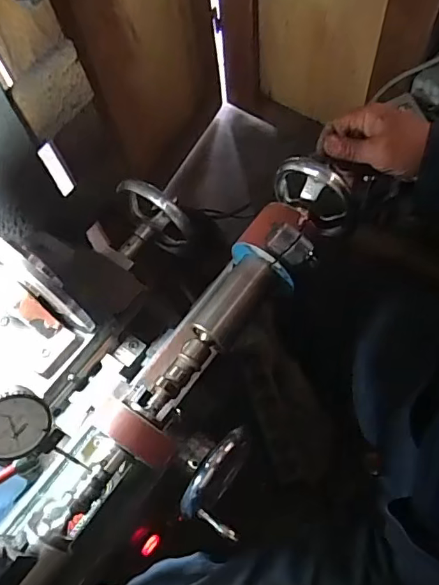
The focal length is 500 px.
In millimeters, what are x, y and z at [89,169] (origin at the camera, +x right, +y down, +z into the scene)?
(-254, -239, 1042)

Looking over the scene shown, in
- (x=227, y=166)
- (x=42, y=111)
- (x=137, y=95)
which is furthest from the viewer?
(x=227, y=166)

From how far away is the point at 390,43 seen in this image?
127.5 centimetres

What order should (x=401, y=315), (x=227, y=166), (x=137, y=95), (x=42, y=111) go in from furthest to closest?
(x=227, y=166) → (x=137, y=95) → (x=42, y=111) → (x=401, y=315)

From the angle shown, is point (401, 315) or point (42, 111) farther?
point (42, 111)

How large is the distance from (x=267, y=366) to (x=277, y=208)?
1.710ft

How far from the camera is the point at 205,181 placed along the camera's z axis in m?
1.422

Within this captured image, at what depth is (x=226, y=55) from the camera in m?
1.430

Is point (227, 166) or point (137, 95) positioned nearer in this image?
point (137, 95)

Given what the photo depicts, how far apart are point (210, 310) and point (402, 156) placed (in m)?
0.245

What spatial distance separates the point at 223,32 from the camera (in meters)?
1.380

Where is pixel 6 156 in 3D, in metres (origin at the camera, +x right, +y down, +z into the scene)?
(-0.308, -0.194, 0.776)

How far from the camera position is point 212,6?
1333mm

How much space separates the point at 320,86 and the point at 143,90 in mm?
494

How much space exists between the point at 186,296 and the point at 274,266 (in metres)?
0.560

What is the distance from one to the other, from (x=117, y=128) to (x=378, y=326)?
91.5 centimetres

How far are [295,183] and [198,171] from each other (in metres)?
0.922

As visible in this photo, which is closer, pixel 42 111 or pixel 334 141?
pixel 334 141

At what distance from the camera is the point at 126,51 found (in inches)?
47.00

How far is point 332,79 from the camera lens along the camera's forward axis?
1405 mm

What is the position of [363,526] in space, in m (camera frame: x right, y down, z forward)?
(0.162, 0.263, 0.521)

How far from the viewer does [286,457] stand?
90.2 centimetres

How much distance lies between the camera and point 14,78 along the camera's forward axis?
0.758 m
